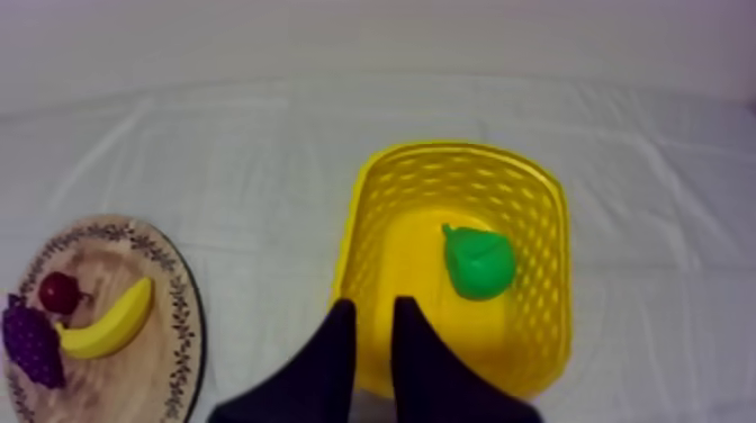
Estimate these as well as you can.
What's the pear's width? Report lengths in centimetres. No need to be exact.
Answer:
approximately 6cm
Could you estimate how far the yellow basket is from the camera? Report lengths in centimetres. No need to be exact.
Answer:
approximately 37cm
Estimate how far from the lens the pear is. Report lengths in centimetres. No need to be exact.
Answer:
approximately 37cm
